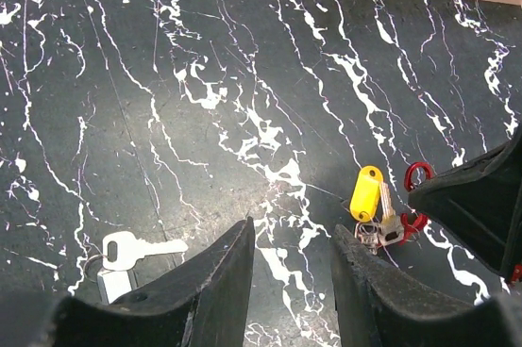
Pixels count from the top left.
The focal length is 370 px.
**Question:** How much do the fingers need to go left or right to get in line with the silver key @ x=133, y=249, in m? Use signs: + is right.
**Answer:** -0.105

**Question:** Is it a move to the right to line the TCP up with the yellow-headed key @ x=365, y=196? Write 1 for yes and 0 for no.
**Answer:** 1

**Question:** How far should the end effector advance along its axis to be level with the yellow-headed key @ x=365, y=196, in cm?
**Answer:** 10.4

